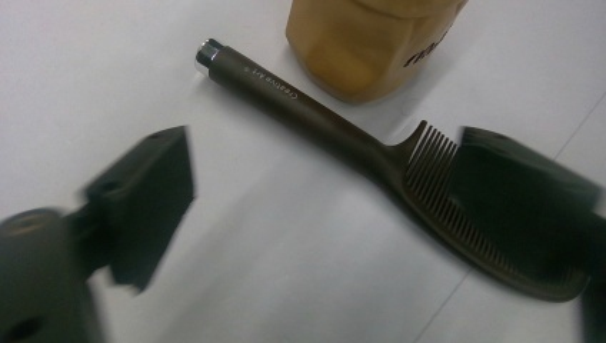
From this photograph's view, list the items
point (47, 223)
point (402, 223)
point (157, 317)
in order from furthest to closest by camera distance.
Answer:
point (402, 223) > point (157, 317) > point (47, 223)

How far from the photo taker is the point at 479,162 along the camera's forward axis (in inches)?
3.25

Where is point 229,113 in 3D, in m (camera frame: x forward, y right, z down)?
(0.161, -0.038, -0.030)

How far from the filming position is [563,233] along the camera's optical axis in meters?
0.065

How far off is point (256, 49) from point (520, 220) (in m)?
0.149

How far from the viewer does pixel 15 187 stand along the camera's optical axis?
0.142 m

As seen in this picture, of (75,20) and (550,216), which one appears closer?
(550,216)

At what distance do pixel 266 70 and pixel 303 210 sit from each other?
0.071 meters

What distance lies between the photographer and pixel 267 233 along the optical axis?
0.146 metres

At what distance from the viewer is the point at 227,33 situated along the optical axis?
0.572ft

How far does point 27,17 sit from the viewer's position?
0.550 ft

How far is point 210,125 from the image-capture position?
6.23 inches

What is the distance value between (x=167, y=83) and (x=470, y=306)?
187 mm

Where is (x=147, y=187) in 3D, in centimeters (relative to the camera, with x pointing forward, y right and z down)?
(7.1, -3.6, 0.4)

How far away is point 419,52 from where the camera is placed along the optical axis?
0.449 ft

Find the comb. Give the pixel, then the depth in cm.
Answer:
[400, 172], 15.2 cm

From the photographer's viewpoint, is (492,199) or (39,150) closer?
(492,199)

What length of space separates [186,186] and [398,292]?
0.353 feet
